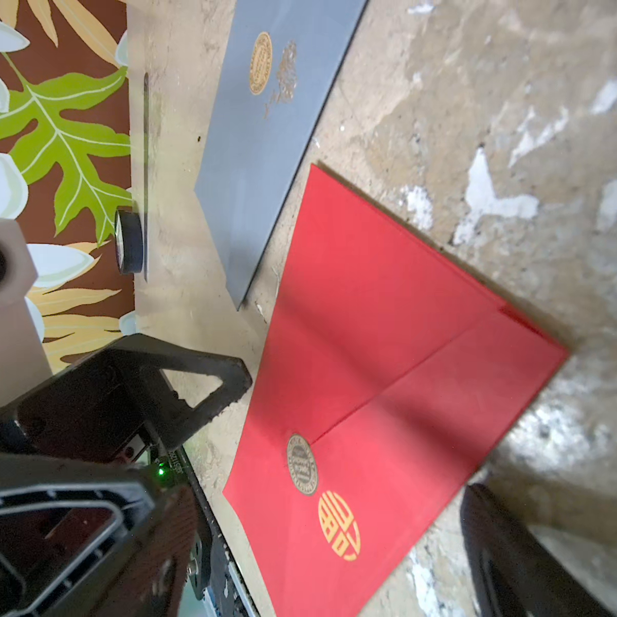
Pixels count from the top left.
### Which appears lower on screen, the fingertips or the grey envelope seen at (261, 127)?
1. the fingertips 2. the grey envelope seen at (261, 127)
1.

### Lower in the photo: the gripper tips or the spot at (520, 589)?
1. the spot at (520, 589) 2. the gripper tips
1.

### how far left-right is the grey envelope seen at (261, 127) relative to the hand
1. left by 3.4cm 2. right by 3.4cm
1.

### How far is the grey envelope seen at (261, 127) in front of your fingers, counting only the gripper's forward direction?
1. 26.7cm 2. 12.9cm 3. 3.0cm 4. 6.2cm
2.

